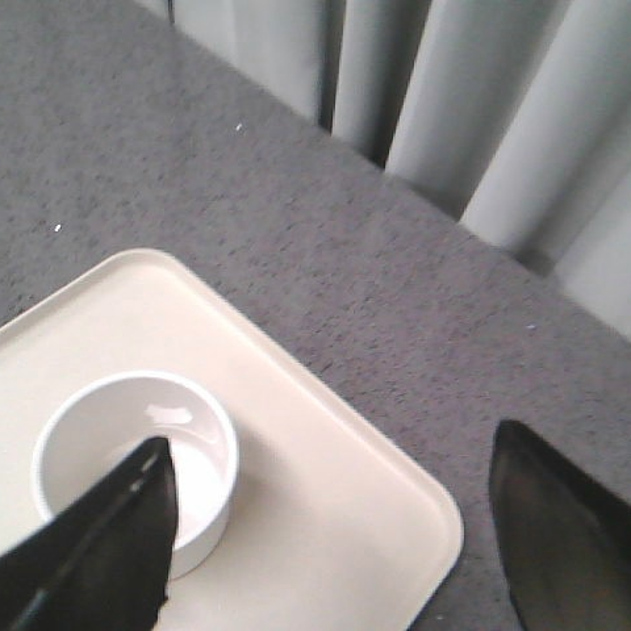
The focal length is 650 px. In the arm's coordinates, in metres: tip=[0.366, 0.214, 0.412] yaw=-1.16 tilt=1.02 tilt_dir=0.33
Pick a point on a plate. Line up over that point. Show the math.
Plate: pixel (308, 500)
Spot straight below the gripper: below the picture
Error right in the picture ~ 0.017 m
Error up in the picture ~ 0.099 m
Picture right, in the arm's axes = (cos(yaw), sin(yaw)) = (cos(-1.16), sin(-1.16)) = (0.399, -0.917)
Picture up, in the arm's axes = (-sin(yaw), cos(yaw)) = (0.917, 0.399)
Move = error right * picture right + error up * picture up = 0.017 * (0.399, -0.917) + 0.099 * (0.917, 0.399) = (0.098, 0.024) m
New position = tip + move = (0.366, 0.214) + (0.098, 0.024) = (0.464, 0.238) m
Distance to move = sqrt(0.098**2 + 0.024**2) = 0.101 m
Lined up to begin with (within 0.02 m)? 0.101 >= 0.02, so no
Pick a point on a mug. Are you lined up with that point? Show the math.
Mug: pixel (83, 454)
Spot straight below the gripper: below the picture
Error right in the picture ~ -0.113 m
Error up in the picture ~ 0.110 m
Picture right, in the arm's axes = (cos(yaw), sin(yaw)) = (cos(-1.16), sin(-1.16)) = (0.399, -0.917)
Picture up, in the arm's axes = (-sin(yaw), cos(yaw)) = (0.917, 0.399)
Move = error right * picture right + error up * picture up = -0.113 * (0.399, -0.917) + 0.110 * (0.917, 0.399) = (0.056, 0.148) m
New position = tip + move = (0.366, 0.214) + (0.056, 0.148) = (0.422, 0.362) m
Distance to move = sqrt(0.056**2 + 0.148**2) = 0.158 m
Lined up (within 0.02 m)? 0.158 >= 0.02, so no
